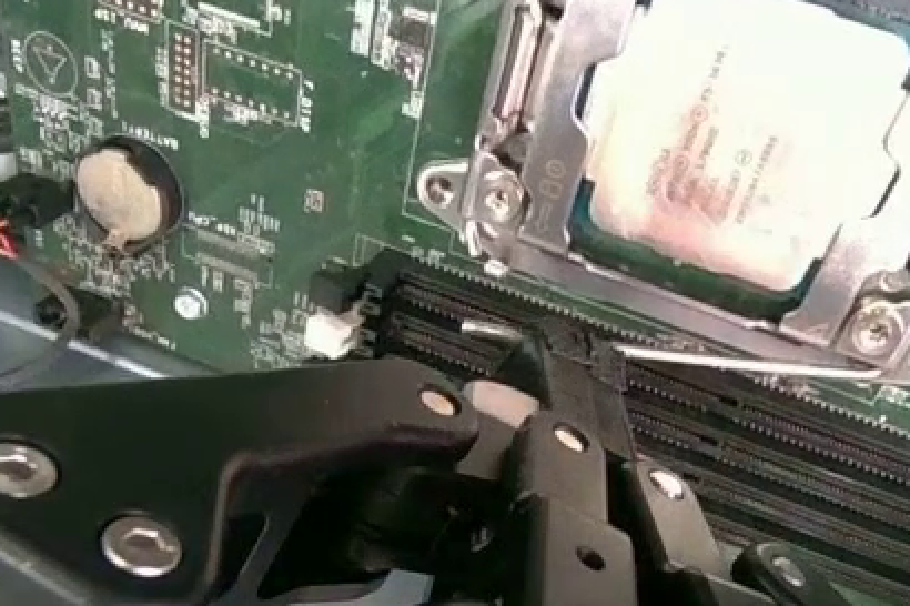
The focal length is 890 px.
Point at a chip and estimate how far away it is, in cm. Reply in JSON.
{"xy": [735, 154], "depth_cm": 13.9}
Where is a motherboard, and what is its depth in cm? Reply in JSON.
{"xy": [864, 158], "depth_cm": 13.5}
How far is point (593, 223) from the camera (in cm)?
15.4
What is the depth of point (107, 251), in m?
0.19
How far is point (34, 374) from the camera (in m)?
0.19
